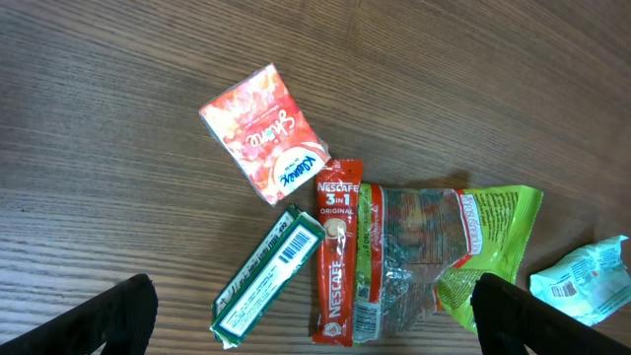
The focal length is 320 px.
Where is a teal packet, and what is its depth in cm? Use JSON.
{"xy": [270, 267], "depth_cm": 20.8}
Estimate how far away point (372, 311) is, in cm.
25.6
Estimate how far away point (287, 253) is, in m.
0.209
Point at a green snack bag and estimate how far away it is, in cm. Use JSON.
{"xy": [500, 208], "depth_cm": 25.9}
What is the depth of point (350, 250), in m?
0.247
